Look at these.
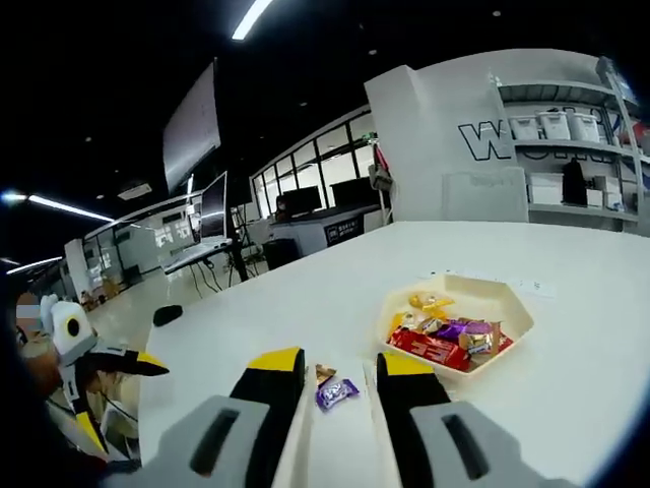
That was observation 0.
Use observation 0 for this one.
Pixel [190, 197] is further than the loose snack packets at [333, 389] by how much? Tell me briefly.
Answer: Looks like 490 cm.
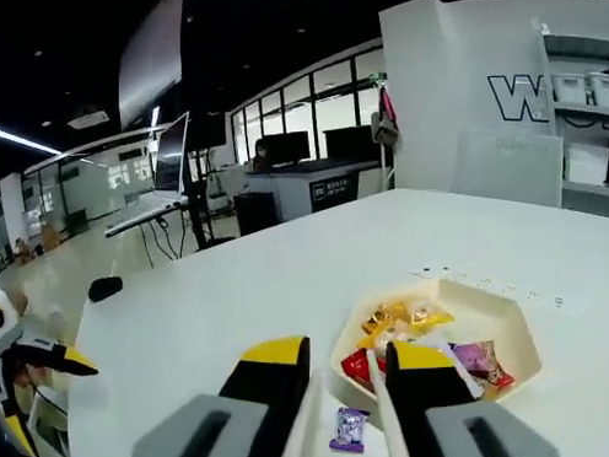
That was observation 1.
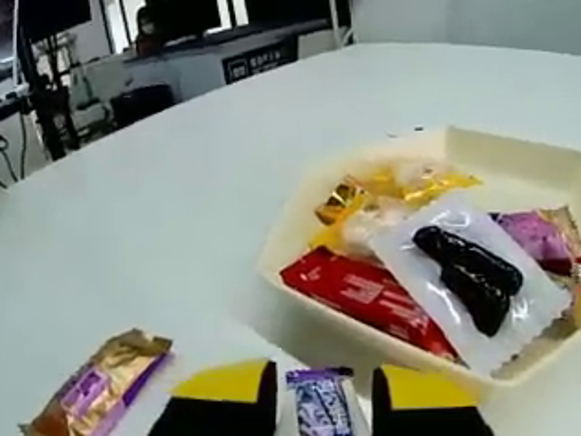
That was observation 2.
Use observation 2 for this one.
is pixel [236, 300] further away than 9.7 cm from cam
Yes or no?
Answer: yes
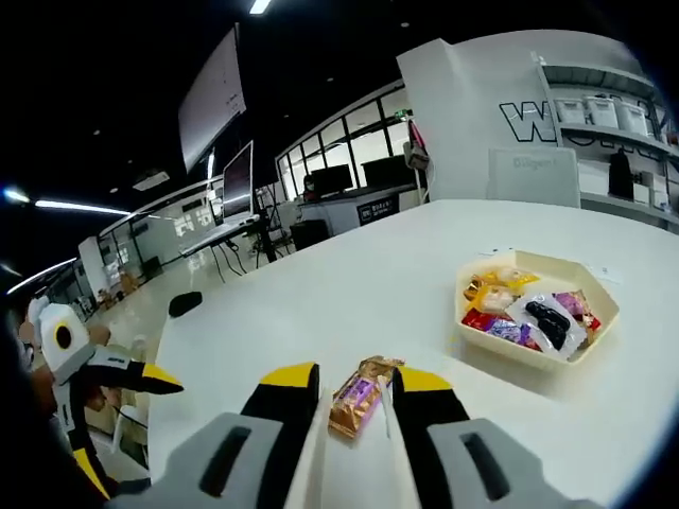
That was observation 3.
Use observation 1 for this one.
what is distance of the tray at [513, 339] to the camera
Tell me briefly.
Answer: Roughly 19 cm from the viewpoint.
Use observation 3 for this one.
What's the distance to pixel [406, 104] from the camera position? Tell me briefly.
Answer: Looks like 262 cm.
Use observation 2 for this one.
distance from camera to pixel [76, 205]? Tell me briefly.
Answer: Estimated at 37 cm.
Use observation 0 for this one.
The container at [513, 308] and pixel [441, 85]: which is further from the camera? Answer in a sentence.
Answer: Pixel [441, 85] lies farther out.
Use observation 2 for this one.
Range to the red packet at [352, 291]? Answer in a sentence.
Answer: It's 16 cm away.
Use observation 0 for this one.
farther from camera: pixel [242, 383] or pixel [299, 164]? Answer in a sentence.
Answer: It's pixel [299, 164].
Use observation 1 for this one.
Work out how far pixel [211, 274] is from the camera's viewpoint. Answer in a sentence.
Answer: The depth is 50 cm.
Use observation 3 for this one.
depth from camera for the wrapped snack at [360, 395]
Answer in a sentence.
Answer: It's about 15 cm away.
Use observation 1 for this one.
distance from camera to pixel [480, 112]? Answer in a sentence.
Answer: Pixel [480, 112] sits about 176 cm away.
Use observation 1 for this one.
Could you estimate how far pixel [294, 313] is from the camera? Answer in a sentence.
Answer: It's roughly 35 cm from the lens.
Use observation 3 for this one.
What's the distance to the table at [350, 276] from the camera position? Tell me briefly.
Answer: Depth: 40 cm.
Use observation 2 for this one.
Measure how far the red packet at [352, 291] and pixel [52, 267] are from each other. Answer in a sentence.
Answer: That's roughly 24 cm.
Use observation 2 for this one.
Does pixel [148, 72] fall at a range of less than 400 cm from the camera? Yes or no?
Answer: yes
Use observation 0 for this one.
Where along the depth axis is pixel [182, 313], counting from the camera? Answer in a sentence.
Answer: That's 45 cm.
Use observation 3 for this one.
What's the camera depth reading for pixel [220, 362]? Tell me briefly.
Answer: 23 cm or so.
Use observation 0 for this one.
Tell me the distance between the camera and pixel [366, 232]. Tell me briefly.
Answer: Looks like 243 cm.
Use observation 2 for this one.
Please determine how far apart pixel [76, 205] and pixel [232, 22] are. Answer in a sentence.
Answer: I'd say 397 cm.
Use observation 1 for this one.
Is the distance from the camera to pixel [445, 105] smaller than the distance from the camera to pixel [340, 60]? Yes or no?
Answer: yes
